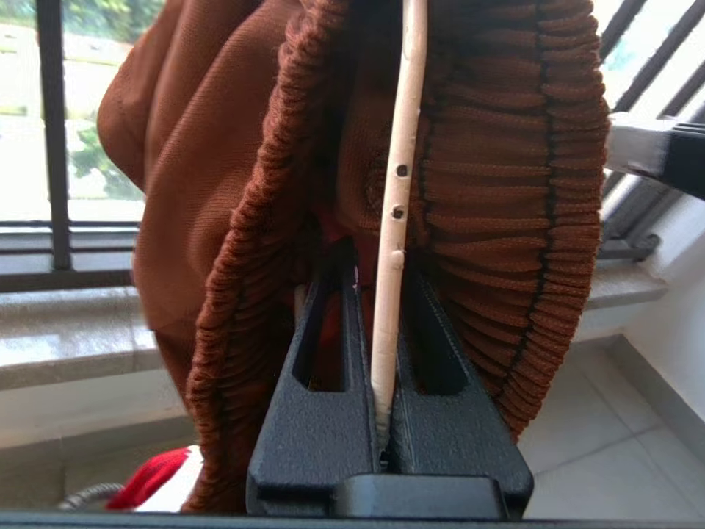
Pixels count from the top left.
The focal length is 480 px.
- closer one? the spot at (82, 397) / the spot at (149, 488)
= spot at (149, 488)
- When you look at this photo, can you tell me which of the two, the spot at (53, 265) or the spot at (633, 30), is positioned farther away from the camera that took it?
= spot at (633, 30)
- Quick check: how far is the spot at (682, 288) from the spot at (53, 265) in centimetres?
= 134.2
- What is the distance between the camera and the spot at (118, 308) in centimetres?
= 58.9
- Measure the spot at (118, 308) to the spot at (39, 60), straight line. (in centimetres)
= 30.9
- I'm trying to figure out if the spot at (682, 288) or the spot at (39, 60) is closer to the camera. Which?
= spot at (39, 60)
